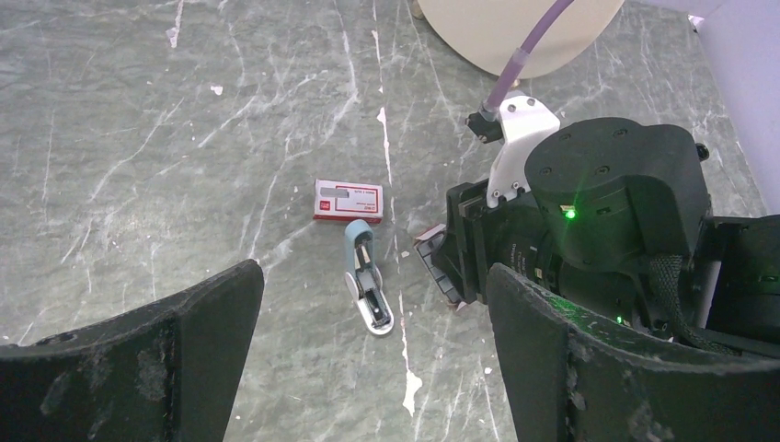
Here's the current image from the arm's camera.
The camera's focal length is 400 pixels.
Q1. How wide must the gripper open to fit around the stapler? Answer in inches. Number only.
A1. 1.2

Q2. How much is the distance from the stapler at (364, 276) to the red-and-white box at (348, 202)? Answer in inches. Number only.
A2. 3.0

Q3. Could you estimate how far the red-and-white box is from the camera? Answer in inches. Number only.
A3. 15.6

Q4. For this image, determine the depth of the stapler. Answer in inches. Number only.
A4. 14.6

